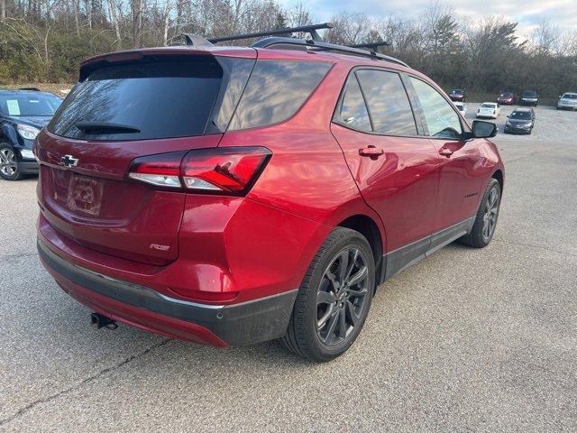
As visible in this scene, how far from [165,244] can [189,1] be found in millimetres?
27312

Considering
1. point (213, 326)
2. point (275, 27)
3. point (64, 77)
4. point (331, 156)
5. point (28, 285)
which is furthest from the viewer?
point (275, 27)

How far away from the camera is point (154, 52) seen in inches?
93.9

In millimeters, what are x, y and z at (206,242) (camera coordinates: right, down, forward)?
(-363, 114, 2006)

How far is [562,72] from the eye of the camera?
57188 mm

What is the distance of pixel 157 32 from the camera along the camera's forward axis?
27.8 meters

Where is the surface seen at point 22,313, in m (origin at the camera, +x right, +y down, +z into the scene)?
(-1.89, 0.69, 3.22)

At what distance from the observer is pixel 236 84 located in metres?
2.20

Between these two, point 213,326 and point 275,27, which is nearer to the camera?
point 213,326

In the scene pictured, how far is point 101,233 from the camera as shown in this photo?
2.27 m

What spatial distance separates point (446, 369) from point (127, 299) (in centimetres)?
190

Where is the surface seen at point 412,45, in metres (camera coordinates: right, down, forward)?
(18.92, -26.07, 68.88)

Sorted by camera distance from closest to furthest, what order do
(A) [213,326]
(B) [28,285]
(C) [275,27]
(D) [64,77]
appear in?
(A) [213,326] → (B) [28,285] → (D) [64,77] → (C) [275,27]

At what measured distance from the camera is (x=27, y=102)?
8922 millimetres

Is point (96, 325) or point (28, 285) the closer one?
point (96, 325)

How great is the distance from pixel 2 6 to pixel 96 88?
116 feet

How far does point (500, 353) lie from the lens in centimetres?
294

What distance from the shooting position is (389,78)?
3328mm

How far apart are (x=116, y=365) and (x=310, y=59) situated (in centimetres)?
212

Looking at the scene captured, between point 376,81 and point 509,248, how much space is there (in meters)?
3.09

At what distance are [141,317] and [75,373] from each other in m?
0.71

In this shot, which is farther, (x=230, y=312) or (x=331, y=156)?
(x=331, y=156)

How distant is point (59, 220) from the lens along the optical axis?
2.55m
